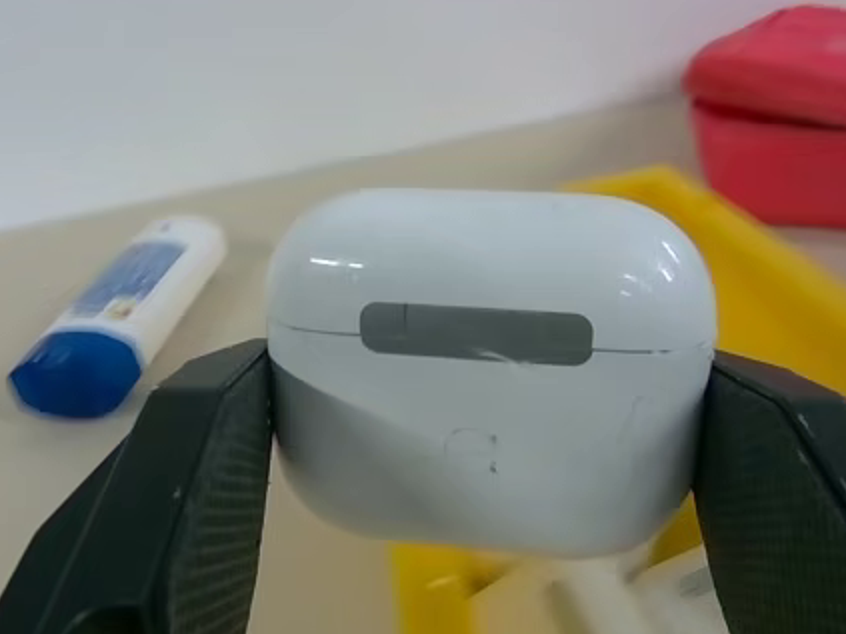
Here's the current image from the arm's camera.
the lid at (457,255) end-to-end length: 4.8 centimetres
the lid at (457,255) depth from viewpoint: 8.5 centimetres
